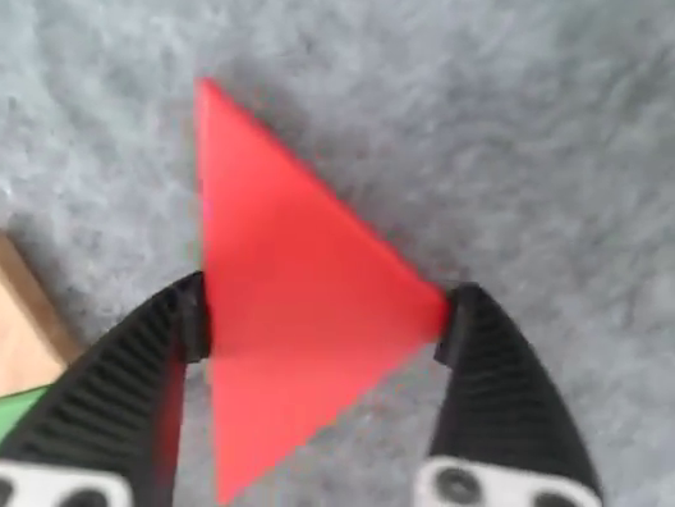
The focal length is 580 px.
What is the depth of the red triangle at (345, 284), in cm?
11.1
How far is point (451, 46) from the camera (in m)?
0.097
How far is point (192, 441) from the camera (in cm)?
13.7
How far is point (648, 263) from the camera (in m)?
0.114
